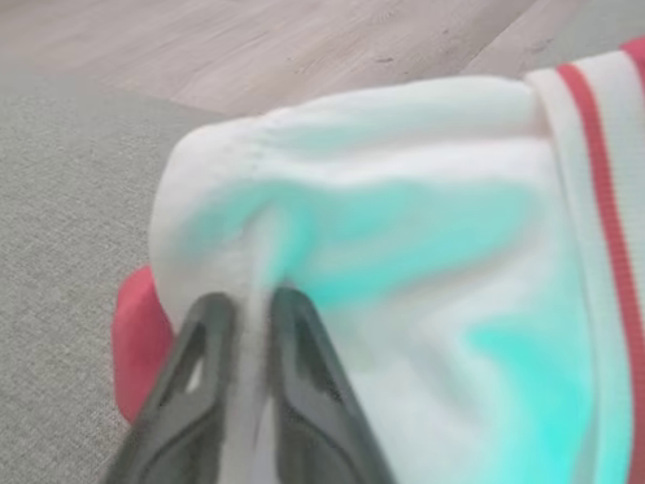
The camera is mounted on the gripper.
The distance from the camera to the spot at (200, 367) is 8.3 centimetres.
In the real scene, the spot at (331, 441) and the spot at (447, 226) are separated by 4.0 centimetres, point to point.
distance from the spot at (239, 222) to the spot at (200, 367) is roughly 2.4 centimetres
